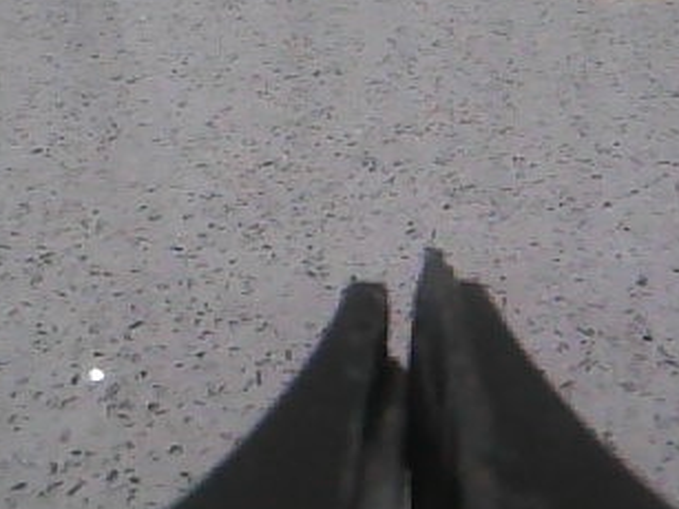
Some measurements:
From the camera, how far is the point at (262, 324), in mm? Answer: 243 mm.
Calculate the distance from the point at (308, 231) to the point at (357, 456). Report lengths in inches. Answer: 7 in.
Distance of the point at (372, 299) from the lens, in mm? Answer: 117 mm.
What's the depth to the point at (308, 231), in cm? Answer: 27 cm.
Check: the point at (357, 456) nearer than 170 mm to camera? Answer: Yes.
